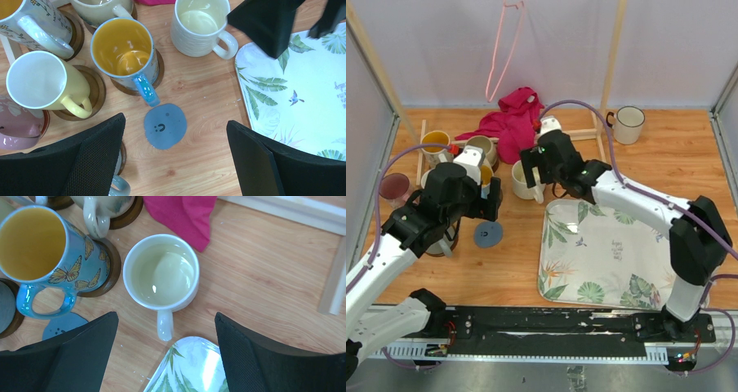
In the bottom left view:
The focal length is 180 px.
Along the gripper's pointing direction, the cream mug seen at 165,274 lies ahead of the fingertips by 5 inches.
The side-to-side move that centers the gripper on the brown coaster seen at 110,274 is 4 inches left.
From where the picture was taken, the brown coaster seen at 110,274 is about 12 inches away.
